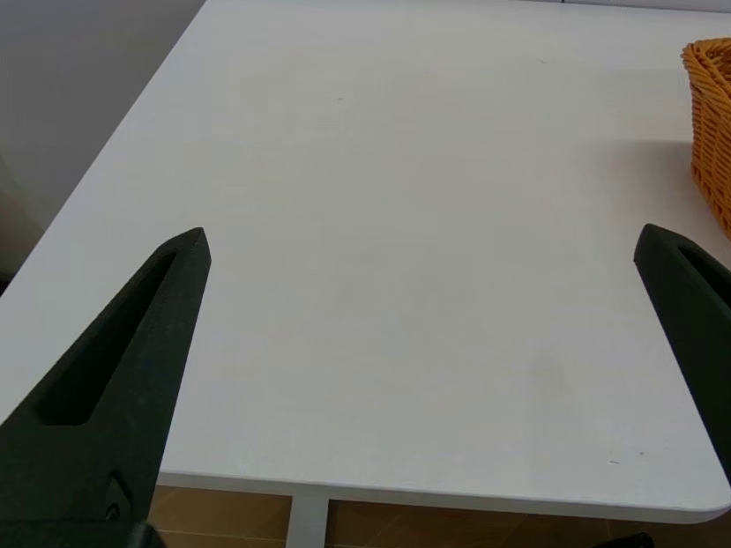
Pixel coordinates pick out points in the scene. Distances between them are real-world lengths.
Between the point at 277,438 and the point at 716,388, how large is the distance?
0.755 ft

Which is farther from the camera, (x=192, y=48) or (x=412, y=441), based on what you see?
(x=192, y=48)

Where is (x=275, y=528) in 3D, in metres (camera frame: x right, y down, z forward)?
(-0.142, 0.405, 0.912)

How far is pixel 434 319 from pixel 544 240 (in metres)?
0.109

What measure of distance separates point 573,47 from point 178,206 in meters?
0.443

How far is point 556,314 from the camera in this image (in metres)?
0.345

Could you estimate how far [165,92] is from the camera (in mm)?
505

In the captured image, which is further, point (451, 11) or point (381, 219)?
point (451, 11)

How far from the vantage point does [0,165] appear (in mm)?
1011

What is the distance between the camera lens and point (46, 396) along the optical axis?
79 millimetres

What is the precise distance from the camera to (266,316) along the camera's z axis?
0.340 m

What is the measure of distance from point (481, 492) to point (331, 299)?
14.1 centimetres

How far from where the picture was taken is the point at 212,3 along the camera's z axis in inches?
24.93

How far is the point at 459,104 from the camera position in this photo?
50.6 cm

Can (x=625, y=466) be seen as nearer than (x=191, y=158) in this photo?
Yes

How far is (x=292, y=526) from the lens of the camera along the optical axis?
35.36 inches

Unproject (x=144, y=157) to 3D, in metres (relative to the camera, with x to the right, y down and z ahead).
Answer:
(-0.169, -0.090, 0.442)

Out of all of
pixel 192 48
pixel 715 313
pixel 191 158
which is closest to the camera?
pixel 715 313

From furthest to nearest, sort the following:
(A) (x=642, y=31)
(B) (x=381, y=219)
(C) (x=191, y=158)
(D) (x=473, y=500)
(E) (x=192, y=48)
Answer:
(A) (x=642, y=31), (E) (x=192, y=48), (C) (x=191, y=158), (B) (x=381, y=219), (D) (x=473, y=500)

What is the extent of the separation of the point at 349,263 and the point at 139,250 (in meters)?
0.136

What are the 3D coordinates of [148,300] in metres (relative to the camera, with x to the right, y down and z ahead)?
(-0.037, 0.005, 0.099)

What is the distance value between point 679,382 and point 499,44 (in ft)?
1.349

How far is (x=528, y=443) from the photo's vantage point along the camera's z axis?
287mm
